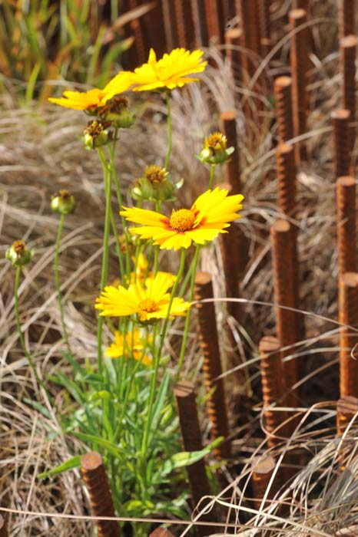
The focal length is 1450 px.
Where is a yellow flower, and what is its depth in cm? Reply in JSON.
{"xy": [187, 221], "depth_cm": 64.7}
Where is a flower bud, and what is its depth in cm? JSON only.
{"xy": [215, 149], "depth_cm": 69.6}
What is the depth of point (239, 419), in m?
0.914
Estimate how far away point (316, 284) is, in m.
0.981
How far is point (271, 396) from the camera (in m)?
0.771
